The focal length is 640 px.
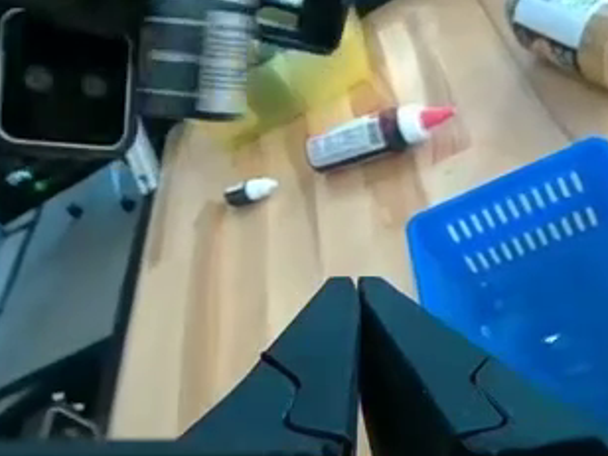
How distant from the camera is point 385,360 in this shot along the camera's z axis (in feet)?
0.268

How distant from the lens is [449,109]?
47.2cm

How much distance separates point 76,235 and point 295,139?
2.368 meters

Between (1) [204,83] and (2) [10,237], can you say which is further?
(2) [10,237]

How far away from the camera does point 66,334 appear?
2286 millimetres

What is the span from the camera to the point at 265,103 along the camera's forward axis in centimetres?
60.9

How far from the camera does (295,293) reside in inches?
18.13

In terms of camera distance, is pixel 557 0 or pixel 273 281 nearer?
pixel 557 0

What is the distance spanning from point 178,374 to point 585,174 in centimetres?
30.8

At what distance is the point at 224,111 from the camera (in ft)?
0.394

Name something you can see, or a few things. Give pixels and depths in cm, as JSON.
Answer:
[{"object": "red-tipped tube", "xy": [374, 137], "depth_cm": 48.4}]

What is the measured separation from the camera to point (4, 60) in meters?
0.191

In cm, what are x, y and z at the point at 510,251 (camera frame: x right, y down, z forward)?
(11.8, 1.3, 36.6)

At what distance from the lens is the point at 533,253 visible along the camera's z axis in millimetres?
364

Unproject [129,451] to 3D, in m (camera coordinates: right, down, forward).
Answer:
(-0.010, 0.012, 0.036)

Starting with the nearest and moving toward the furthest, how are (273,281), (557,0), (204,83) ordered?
(204,83)
(557,0)
(273,281)

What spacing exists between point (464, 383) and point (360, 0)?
66.3 centimetres

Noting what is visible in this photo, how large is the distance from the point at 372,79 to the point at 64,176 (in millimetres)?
450
